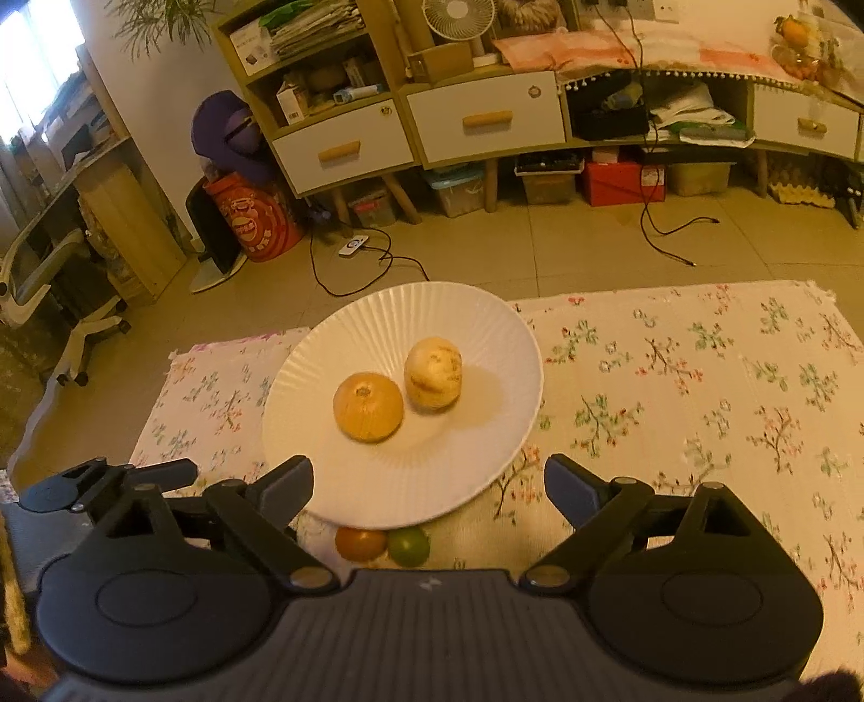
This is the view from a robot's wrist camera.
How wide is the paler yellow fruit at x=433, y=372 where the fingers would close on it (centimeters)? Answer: It's about 4.0 cm across.
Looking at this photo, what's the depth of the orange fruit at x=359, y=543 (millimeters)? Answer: About 234 mm from the camera.
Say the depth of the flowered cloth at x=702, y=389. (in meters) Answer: Somewhere near 0.244 m.
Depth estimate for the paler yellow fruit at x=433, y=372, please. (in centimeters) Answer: About 27.1 cm.
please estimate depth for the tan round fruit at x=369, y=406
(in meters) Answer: About 0.275 m from the camera.
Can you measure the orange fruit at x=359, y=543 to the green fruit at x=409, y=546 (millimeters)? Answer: Just about 33 mm.
